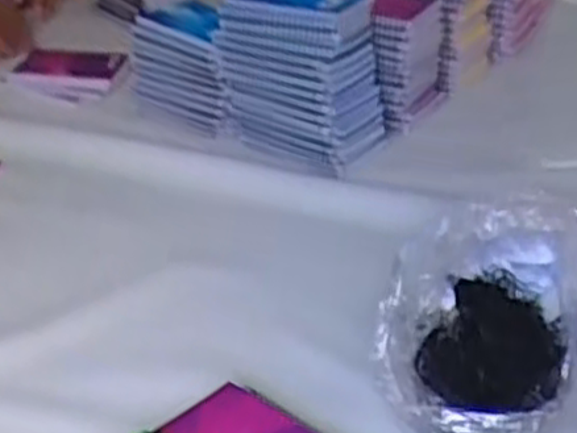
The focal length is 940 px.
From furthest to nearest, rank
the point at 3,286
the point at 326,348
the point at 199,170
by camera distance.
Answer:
1. the point at 199,170
2. the point at 3,286
3. the point at 326,348

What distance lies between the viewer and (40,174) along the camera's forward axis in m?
1.019

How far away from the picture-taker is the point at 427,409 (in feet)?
1.991

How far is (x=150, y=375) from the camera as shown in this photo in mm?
743

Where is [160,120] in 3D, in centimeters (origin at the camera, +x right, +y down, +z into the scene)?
(-14.4, -10.8, 108.2)

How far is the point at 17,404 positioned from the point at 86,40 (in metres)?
0.769

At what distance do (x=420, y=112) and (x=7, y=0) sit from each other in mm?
618

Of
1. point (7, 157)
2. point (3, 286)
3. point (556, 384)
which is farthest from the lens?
point (7, 157)

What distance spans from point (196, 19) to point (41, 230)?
0.288 metres

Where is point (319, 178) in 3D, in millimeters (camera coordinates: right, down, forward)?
(31, -38, 955)

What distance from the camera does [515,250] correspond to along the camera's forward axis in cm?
67.4

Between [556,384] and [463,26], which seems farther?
[463,26]

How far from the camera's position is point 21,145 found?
108.6 cm

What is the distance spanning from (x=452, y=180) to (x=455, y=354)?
0.368 meters

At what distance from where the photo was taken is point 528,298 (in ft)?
2.323

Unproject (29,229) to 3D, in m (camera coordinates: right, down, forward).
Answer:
(-0.246, 0.013, 0.915)

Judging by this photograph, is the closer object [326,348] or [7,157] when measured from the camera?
[326,348]

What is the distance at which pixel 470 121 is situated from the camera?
39.68 inches

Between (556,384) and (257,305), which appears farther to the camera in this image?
(257,305)

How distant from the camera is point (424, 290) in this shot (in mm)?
628

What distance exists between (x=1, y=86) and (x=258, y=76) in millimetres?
383

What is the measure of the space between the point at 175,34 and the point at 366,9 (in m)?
0.225

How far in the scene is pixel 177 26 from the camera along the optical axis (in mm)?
1042
